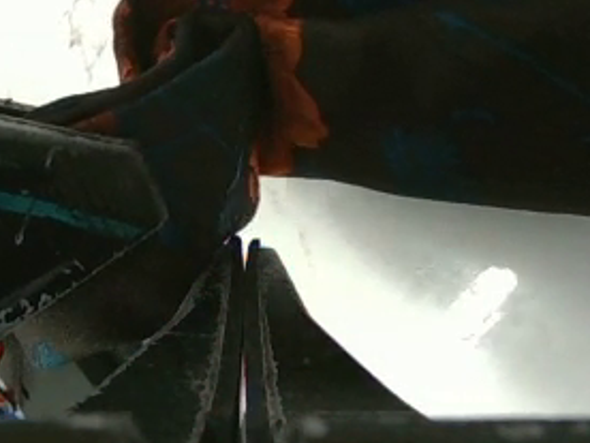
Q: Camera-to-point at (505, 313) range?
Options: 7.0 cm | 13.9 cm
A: 13.9 cm
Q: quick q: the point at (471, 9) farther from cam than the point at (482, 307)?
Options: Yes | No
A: No
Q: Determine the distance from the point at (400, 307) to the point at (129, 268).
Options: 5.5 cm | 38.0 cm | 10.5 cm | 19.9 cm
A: 5.5 cm
